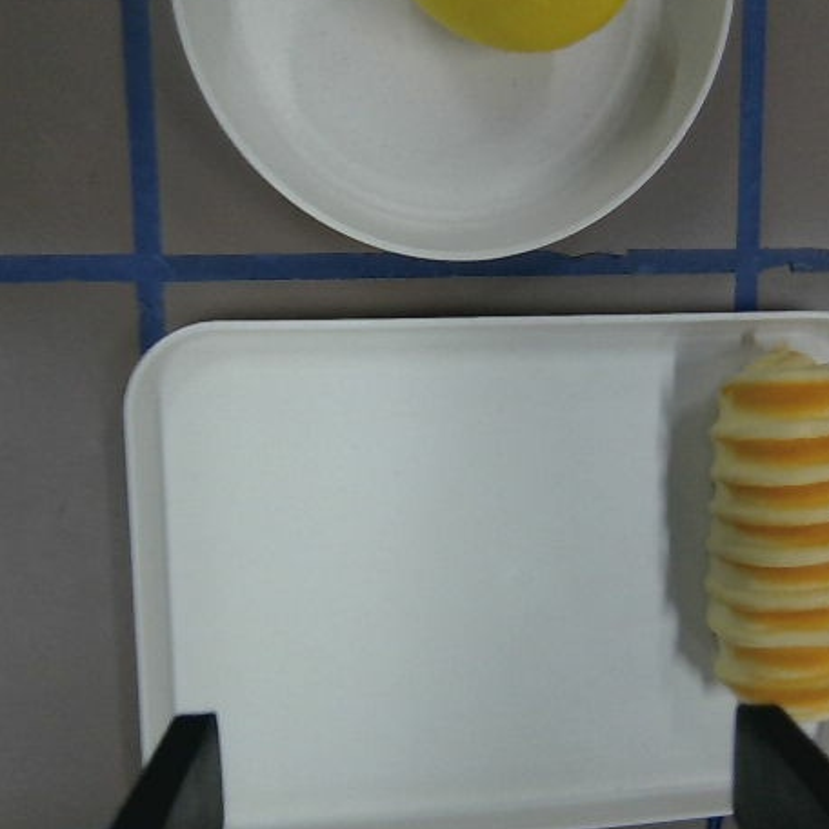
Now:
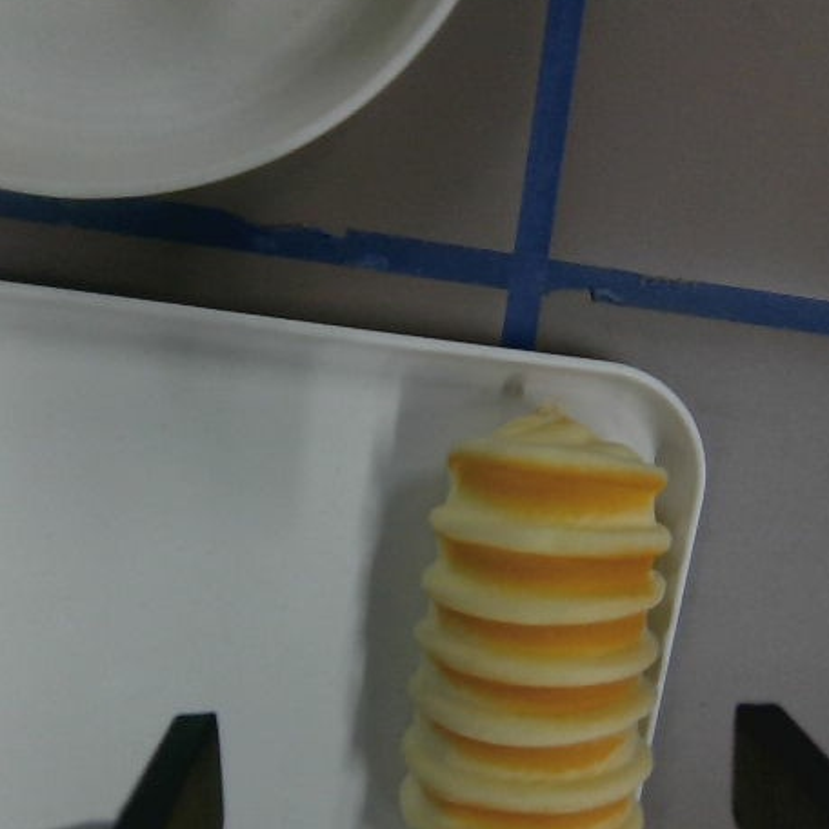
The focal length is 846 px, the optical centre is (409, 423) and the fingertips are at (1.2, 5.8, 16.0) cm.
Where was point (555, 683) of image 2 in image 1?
[820, 521]
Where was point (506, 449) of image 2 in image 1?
[767, 376]
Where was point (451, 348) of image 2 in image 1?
[706, 317]
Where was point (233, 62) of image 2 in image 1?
[551, 155]
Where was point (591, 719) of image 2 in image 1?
out of view
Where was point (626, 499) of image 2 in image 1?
out of view
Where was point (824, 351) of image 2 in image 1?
out of view
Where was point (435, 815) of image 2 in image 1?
[744, 624]
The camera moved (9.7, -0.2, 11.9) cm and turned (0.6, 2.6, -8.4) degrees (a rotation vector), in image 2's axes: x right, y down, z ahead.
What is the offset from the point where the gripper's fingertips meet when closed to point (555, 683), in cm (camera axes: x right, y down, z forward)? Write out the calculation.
Match in image 1: (820, 521)
Lens distortion: small
Corrected for the turn = (820, 521) rotated by (-0.6, -2.6, 8.4) degrees = (755, 583)
Shift in x = 755 - 555 = 200 px
Pixels from centre = 755 - 409 = 346 px
Depth = (focal length · move right - pixels from centre · move ahead) / shift = (846 · 9.7 - 346 · 11.9) / 200 = (8206.2 - 4117.4) / 200 = 4088.8 / 200 = 20.4 cm
Right of the camera = (x - centre x) · depth / focal length = (555 - 409) · 20.4 / 846 = 3.5 cm
Down from the camera = (y - centre y) · depth / focal length = (683 - 423) · 20.4 / 846 = 6.3 cm
Offset = (right, down, depth) - fingertips = (3.5, 6.3, 20.4) - (1.2, 5.8, 16.0) = (2.3, 0.5, 4.4) cm
Is that point where the fingertips would close? no
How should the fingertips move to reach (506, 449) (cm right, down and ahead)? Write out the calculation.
Match in image 1: (767, 376)
Lens distortion: small
Corrected for the turn = (767, 376) rotated by (-0.6, -2.6, 8.4) degrees = (725, 435)
Shift in x = 725 - 506 = 219 px
Pixels from centre = 725 - 409 = 316 px
Depth = (focal length · move right - pixels from centre · move ahead) / shift = (846 · 9.7 - 316 · 11.9) / 219 = (8206.2 - 3760.4) / 219 = 4445.8 / 219 = 20.3 cm
Right of the camera = (x - centre x) · depth / focal length = (506 - 409) · 20.3 / 846 = 2.3 cm
Down from the camera = (y - centre y) · depth / focal length = (449 - 423) · 20.3 / 846 = 0.6 cm
Offset = (right, down, depth) - fingertips = (2.3, 0.6, 20.3) - (1.2, 5.8, 16.0) = (1.1, -5.2, 4.3) cm
Is that point where the fingertips would close? no
